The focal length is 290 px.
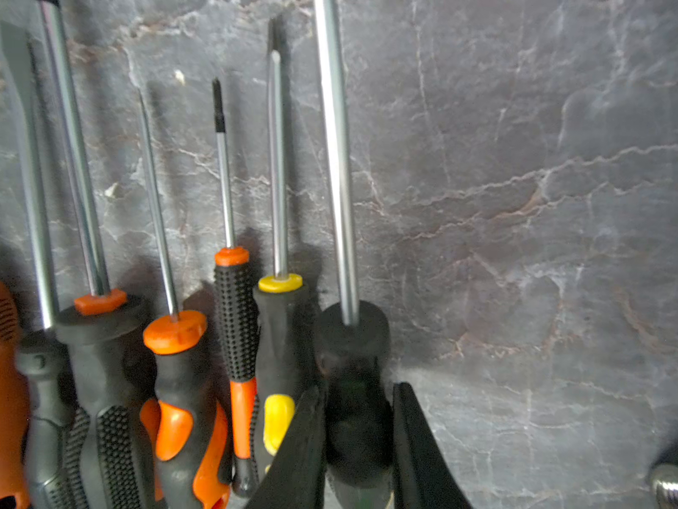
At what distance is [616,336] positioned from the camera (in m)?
0.093

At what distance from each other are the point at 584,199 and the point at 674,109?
3.1cm

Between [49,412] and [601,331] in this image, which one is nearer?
[601,331]

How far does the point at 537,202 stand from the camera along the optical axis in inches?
3.39

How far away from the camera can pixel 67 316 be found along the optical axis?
0.337 ft

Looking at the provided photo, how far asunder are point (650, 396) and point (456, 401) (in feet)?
0.222

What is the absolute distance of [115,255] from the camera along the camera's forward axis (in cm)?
11.7

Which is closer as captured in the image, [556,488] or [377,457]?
[377,457]

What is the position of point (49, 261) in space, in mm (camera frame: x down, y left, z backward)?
(2, 108, -114)

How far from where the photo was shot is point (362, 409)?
0.080m

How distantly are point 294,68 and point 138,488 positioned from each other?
0.495ft

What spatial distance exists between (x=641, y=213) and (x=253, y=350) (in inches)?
5.32

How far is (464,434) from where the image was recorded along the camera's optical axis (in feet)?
0.370

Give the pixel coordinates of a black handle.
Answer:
[354,344]

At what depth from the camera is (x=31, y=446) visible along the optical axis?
0.120m

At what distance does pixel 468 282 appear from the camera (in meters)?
0.096

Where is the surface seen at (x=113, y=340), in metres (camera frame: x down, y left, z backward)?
(0.028, 0.078, -0.104)

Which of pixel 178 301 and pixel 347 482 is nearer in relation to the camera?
pixel 347 482
